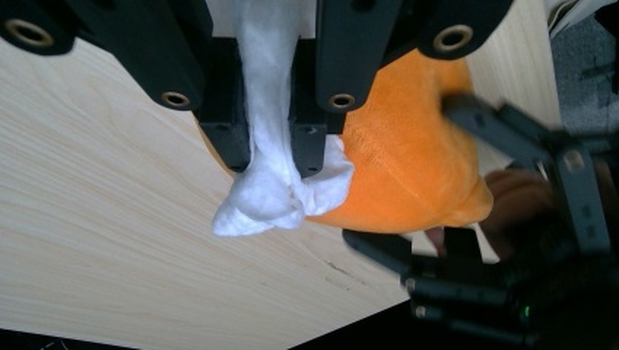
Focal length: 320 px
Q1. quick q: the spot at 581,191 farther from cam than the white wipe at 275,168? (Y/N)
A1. Y.

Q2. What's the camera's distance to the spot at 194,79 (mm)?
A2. 63

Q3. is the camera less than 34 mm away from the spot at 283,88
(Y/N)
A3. N.

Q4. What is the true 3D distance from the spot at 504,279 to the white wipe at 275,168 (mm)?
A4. 135

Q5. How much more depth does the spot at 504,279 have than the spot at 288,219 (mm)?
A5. 54

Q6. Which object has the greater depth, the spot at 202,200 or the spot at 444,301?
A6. spot at 202,200

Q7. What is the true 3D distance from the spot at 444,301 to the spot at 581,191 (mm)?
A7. 86

